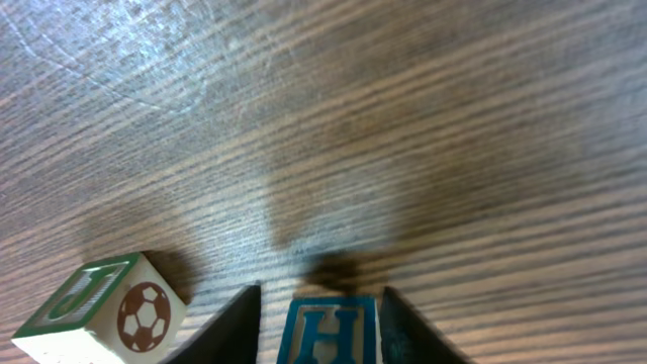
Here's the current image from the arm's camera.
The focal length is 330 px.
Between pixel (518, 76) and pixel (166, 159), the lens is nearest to pixel (518, 76).
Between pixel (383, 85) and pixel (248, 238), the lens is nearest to pixel (383, 85).
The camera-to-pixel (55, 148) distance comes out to 3.7 inches.
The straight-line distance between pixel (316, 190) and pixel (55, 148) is 3.0 inches.
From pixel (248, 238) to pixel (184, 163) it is 1.2 inches.
